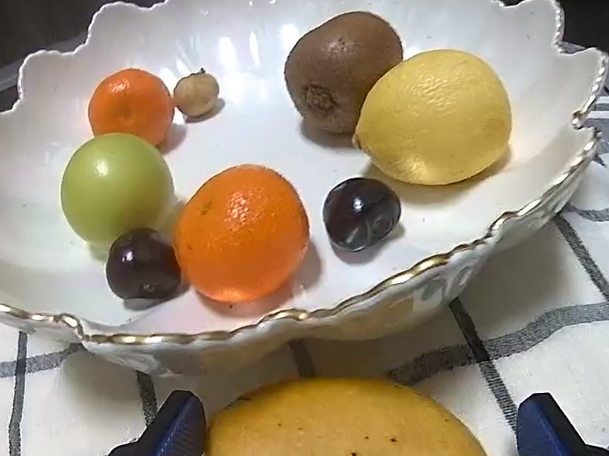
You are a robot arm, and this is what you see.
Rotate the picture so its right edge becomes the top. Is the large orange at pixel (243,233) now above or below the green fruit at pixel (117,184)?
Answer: above
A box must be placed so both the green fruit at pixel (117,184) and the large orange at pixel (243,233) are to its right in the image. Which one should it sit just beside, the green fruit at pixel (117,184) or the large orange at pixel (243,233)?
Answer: the green fruit
